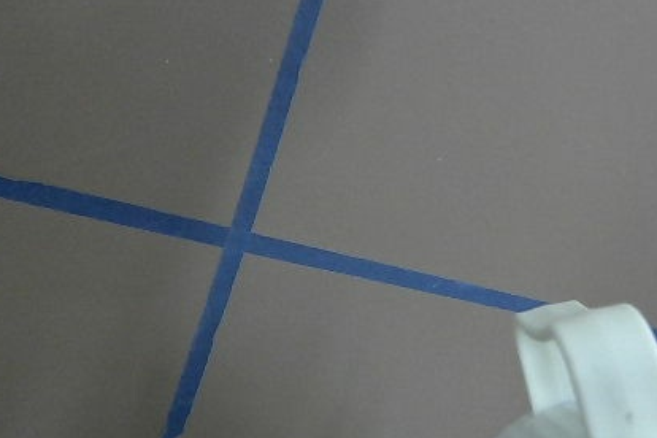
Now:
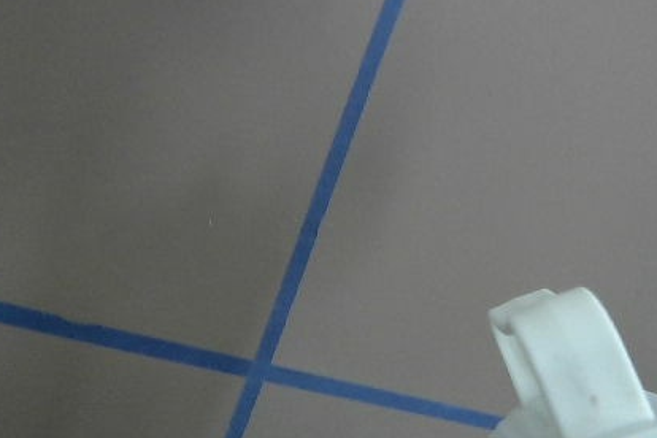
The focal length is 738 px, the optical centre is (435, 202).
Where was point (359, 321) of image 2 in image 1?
[350, 188]
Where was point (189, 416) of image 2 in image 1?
[159, 292]
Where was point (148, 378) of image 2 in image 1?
[108, 247]
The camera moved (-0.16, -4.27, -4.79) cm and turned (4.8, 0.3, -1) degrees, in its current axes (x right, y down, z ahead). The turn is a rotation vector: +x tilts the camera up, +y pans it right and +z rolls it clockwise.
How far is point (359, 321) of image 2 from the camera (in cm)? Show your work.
Match in image 1: (350, 188)
Lens distortion: small
With the camera's turn undone = (350, 188) rotated by (-4.8, -0.3, 1) degrees = (346, 248)
Shift in y = 248 - 321 = -73 px
Pixels from centre = 248 - 202 = 46 px
Depth = (focal length × move down - pixels from centre × move ahead) / shift = (738 × (-4.27) - 46 × (-4.79)) / (-73) = (-3151.26 - (-220.34)) / (-73) = -2930.92 / (-73) = 40.1 cm
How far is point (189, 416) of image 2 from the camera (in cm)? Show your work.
Match in image 1: (159, 292)
Lens distortion: small
With the camera's turn undone = (159, 292) rotated by (-4.8, -0.3, 1) degrees = (149, 351)
Shift in y = 351 - 416 = -65 px
Pixels from centre = 351 - 202 = 149 px
Depth = (focal length × move down - pixels from centre × move ahead) / shift = (738 × (-4.27) - 149 × (-4.79)) / (-65) = (-3151.26 - (-713.71)) / (-65) = -2437.55 / (-65) = 37.5 cm
